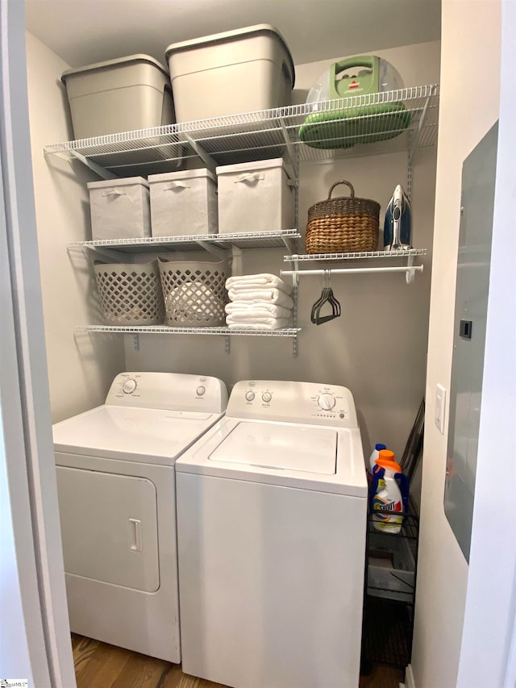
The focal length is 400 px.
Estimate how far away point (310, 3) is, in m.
1.62
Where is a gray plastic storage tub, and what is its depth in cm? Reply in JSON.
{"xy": [230, 72], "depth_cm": 166.5}
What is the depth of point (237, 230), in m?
1.78
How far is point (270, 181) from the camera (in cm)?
171.3
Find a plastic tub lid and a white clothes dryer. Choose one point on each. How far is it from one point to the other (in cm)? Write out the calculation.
Plastic tub lid: at (230, 35), depth: about 161.9 cm
White clothes dryer: at (128, 506), depth: about 153.4 cm
Offset in the image plane: about 190.1 cm
Depth offset = 161.9 - 153.4 = 8.5 cm
Straight-line distance = sqrt(offset in the image plane^2 + depth offset^2) = sqrt(190.1^2 + 8.5^2) = 190.3 cm
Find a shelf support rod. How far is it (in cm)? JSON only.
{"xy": [354, 272], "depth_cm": 166.2}
